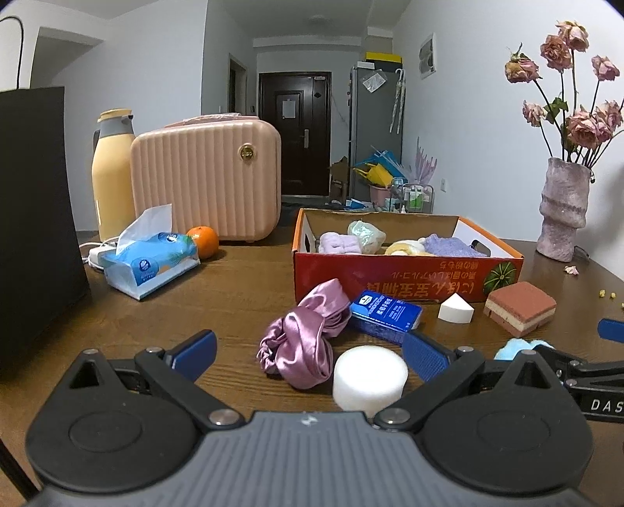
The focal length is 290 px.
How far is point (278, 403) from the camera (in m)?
0.219
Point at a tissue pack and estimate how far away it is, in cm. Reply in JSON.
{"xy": [150, 263], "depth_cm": 36.1}
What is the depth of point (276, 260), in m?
0.491
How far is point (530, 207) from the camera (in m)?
0.896
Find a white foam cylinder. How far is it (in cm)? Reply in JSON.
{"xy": [369, 378], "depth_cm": 20.6}
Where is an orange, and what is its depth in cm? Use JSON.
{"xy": [204, 241], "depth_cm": 47.5}
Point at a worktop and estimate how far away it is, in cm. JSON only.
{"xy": [234, 296], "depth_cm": 37.8}
